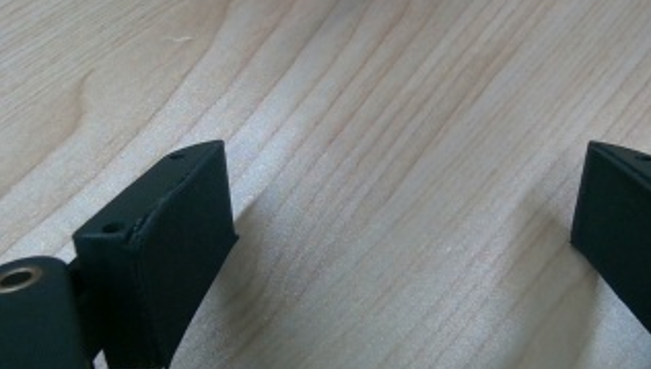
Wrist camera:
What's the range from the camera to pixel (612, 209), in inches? 2.9
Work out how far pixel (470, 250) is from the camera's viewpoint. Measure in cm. 9.8
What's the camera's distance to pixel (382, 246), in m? 0.100
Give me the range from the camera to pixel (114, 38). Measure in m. 0.131
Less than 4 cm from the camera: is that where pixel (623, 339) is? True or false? false
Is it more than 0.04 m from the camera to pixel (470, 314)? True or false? true
